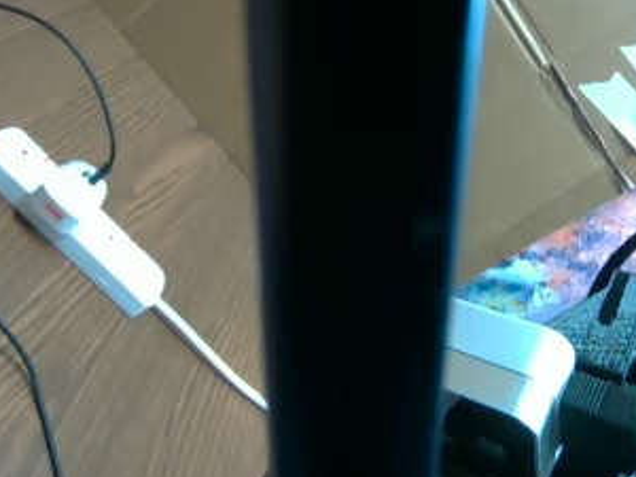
Seen from the camera, of the point at (145, 230) and the point at (509, 446) the further one is the point at (145, 230).
Comparing how far the point at (369, 384) and the point at (3, 306) are from the camera, the nearer is the point at (369, 384).
Between the point at (620, 208) and the dark bar seen at (361, 179), the distance is 104.8 cm.
The estimated distance from the point at (509, 446) to the point at (3, 306) is 50.2 cm.
